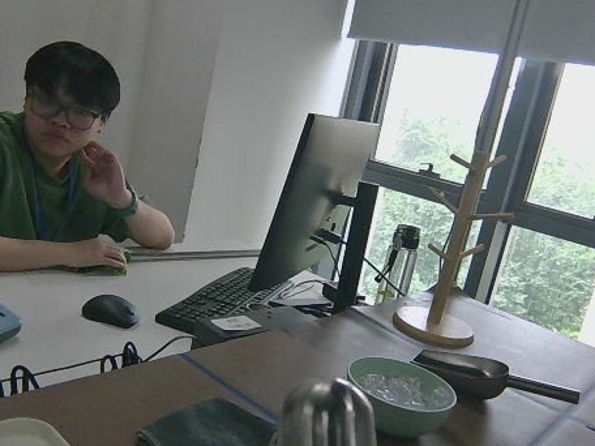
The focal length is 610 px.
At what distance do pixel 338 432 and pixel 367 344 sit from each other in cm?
88.3

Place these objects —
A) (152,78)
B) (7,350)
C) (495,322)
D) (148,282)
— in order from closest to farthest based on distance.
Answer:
(7,350) < (495,322) < (148,282) < (152,78)

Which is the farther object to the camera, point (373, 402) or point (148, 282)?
point (148, 282)

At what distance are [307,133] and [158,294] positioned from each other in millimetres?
541

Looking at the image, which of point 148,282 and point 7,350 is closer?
point 7,350

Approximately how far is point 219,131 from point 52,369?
66.18 inches

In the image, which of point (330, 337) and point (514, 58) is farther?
point (514, 58)

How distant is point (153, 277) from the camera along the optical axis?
1.39 m

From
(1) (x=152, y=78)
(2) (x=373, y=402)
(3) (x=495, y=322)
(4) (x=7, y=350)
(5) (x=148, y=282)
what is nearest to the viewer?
(2) (x=373, y=402)

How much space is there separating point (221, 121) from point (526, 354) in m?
1.61

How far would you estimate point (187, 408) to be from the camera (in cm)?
66.5

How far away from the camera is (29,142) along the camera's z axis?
1329 mm

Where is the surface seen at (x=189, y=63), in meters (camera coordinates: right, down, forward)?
(-0.417, -0.619, 2.344)

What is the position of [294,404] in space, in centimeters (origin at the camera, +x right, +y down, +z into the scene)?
(-0.1, 4.3, 14.3)

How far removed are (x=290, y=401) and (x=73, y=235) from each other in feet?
4.67

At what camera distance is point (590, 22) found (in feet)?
7.48

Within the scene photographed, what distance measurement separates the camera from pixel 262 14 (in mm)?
2424

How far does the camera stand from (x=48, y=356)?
0.94 meters

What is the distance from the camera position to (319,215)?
1.18 m

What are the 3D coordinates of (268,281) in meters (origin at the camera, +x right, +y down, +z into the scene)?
(-0.051, 0.101, 1.050)

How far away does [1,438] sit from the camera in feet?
1.86

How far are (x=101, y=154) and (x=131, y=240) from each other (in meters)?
0.27

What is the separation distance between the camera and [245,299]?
4.337 ft
